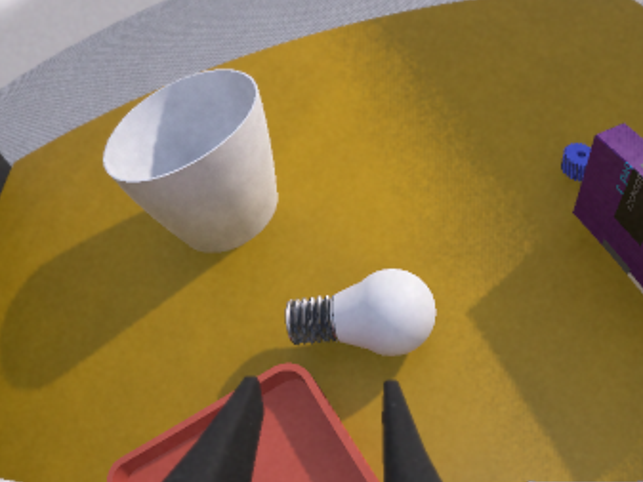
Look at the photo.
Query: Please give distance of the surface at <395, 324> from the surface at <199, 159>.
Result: About 5.4 inches
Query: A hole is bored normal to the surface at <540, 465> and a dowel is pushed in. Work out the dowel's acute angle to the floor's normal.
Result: About 0 degrees
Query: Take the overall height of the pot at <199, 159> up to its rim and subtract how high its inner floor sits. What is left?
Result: About 3.4 inches
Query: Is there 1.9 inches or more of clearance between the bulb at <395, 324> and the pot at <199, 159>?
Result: Yep
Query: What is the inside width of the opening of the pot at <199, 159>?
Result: About 4.2 inches
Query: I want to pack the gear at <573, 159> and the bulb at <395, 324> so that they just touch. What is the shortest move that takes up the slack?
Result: About 5.8 inches
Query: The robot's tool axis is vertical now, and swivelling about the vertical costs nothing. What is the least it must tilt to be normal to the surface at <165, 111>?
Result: About 84 degrees
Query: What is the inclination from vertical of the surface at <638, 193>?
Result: About 0 degrees
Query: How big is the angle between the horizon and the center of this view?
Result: About 50 degrees
